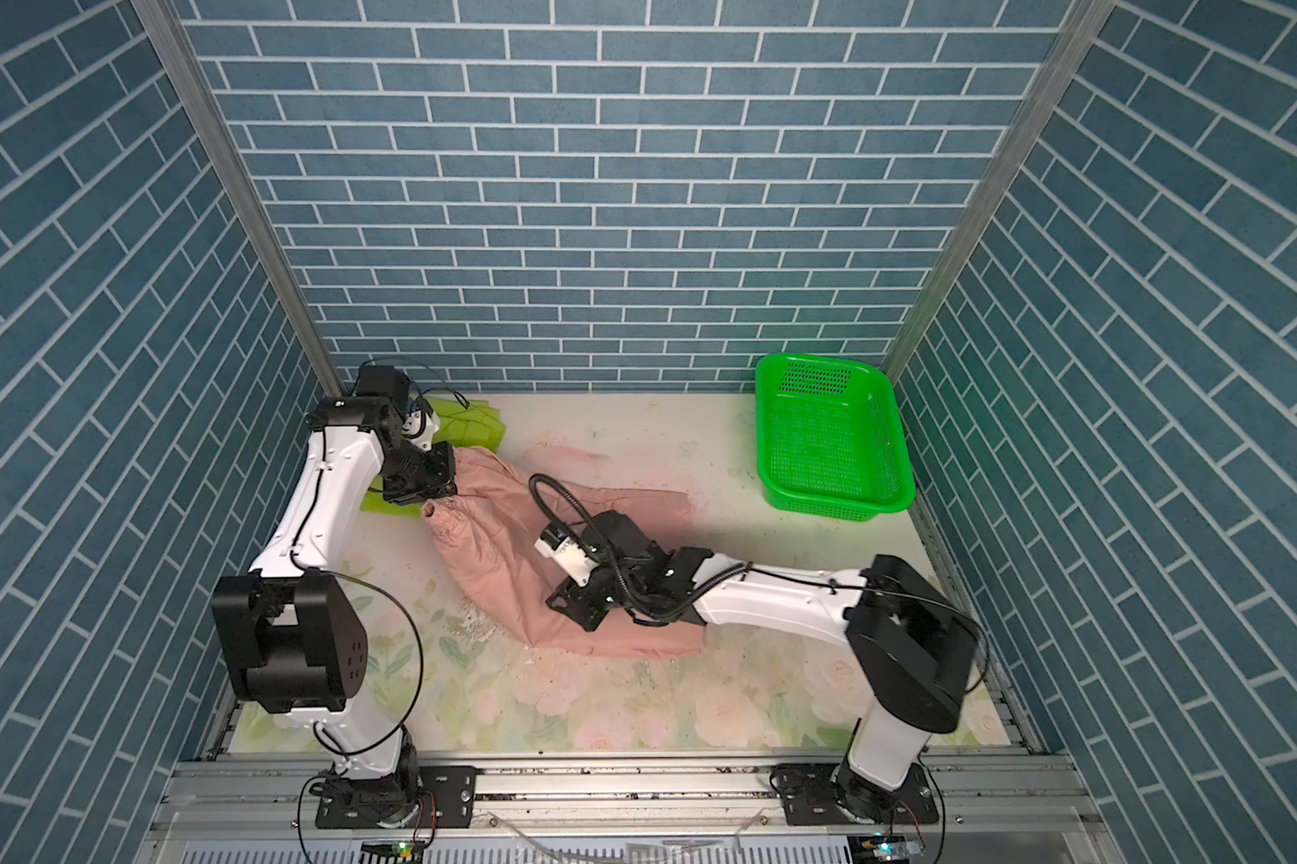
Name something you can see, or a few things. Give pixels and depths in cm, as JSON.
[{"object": "green plastic basket", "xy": [832, 433], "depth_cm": 118.2}]
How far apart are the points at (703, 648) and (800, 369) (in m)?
0.641
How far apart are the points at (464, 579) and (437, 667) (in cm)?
16.2
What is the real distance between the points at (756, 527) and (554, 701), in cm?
47.0
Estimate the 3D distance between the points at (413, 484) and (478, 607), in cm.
22.5
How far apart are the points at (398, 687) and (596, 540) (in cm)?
43.8
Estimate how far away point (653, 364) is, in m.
1.237
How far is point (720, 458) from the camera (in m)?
1.152
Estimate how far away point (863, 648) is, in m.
0.464
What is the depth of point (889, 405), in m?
1.112
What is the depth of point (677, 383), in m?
1.277
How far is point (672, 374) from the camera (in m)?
1.256
